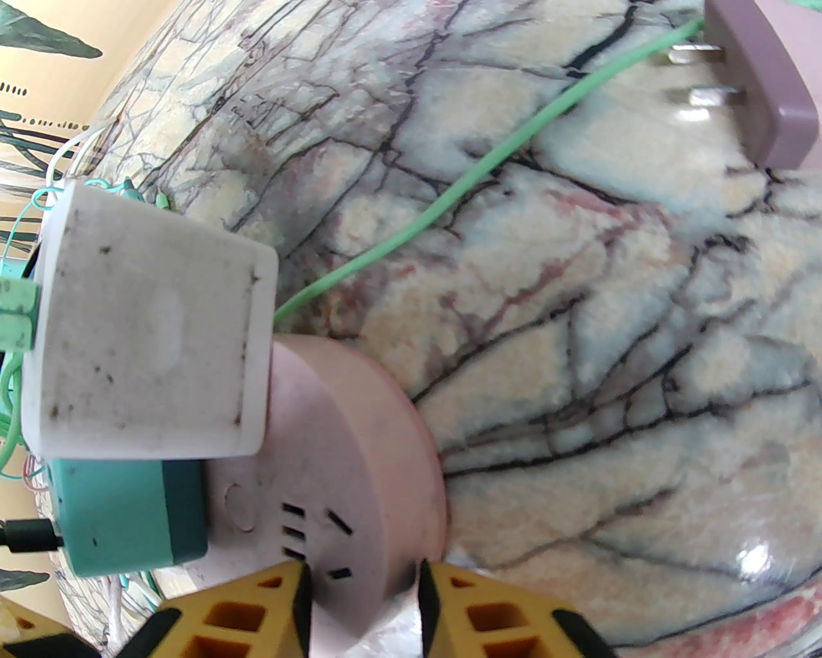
| Wrist image vertical direction from the gripper axis for the socket located at (360, 438) | up |
| fingers to the socket located at (360, 438) forward along the gripper's axis (centimeters) | 1 |
